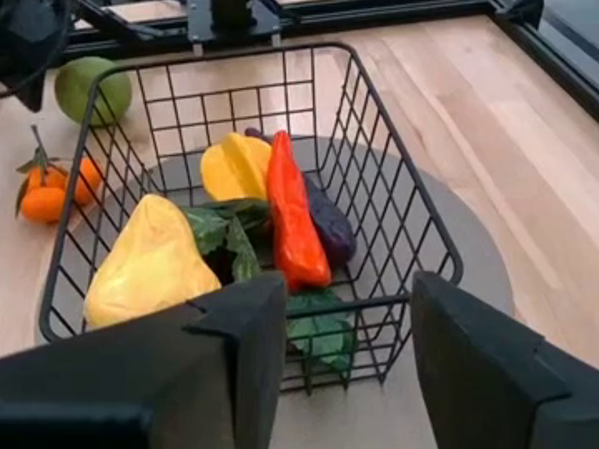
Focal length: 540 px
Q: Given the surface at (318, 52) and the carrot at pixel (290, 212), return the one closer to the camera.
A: It looks like the carrot at pixel (290, 212) is nearer.
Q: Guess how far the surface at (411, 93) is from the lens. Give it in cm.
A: Somewhere near 64.4 centimeters.
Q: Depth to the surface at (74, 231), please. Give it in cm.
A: Depth: 47.7 centimeters.
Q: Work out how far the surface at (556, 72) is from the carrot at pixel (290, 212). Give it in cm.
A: approx 43.4 centimeters
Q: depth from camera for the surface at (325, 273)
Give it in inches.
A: Maybe 14.8 inches.
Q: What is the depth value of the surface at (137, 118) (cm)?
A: Its depth is about 61.7 centimeters.
